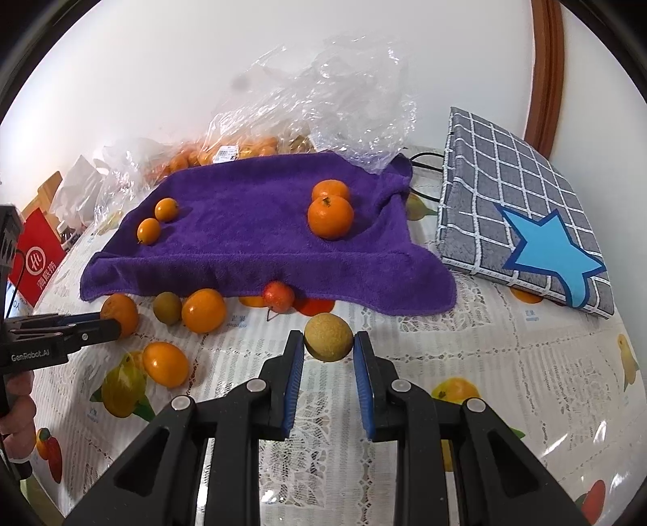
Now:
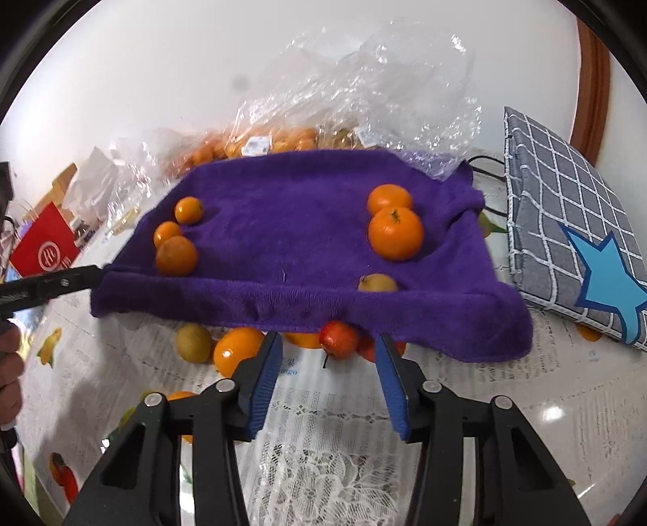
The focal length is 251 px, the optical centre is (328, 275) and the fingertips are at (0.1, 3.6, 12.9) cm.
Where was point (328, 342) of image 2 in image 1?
[268, 297]
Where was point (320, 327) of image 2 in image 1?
[263, 287]
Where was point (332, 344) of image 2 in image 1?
[271, 298]
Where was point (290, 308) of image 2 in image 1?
[240, 271]
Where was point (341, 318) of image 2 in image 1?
[279, 279]
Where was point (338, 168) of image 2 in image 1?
[293, 170]
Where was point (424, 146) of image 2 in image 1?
[366, 147]
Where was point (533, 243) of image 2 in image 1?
[462, 219]
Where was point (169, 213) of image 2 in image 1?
[150, 212]
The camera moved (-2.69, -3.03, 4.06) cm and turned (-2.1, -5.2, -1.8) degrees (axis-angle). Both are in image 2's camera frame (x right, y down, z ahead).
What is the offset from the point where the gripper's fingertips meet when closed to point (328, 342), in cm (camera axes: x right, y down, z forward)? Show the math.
In image 1: (268, 297)
Lens distortion: small
With the camera's turn undone = (268, 297) rotated by (2.1, 5.2, 1.8) degrees = (291, 286)
Disparity in y = 286 - 342 = -56 px
Pixels from centre = 286 - 275 = 11 px
Depth = (focal length × move down - pixels from centre × move ahead) / disparity = (251 × (-3.03) - 11 × 4.06) / (-56) = (-760.53 - 44.66) / (-56) = -805.19 / (-56) = 14.4 cm
Right of the camera ≈ 0.0 cm
Down from the camera ≈ 4.0 cm
Offset = (right, down, depth) - fingertips = (0.0, 4.0, 14.4) - (0.1, 3.6, 12.9) = (-0.1, 0.4, 1.5) cm
Between the fingers? maybe
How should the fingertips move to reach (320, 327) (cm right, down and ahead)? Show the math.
In image 1: (263, 287)
Lens distortion: small
With the camera's turn undone = (263, 287) rotated by (2.1, 5.2, 1.8) degrees = (287, 276)
Disparity in y = 276 - 327 = -51 px
Pixels from centre = 276 - 275 = 1 px
Depth = (focal length × move down - pixels from centre × move ahead) / disparity = (251 × (-3.03) - 1 × 4.06) / (-51) = (-760.53 - 4.06) / (-51) = -764.59 / (-51) = 15.0 cm
Right of the camera = (x - centre x) × depth / focal length = (320 - 328) × 15.0 / 251 = -0.5 cm
Down from the camera = (y - centre y) × depth / focal length = (327 - 275) × 15.0 / 251 = 3.1 cm
Offset = (right, down, depth) - fingertips = (-0.5, 3.1, 15.0) - (0.1, 3.6, 12.9) = (-0.6, -0.5, 2.1) cm
Between the fingers? no
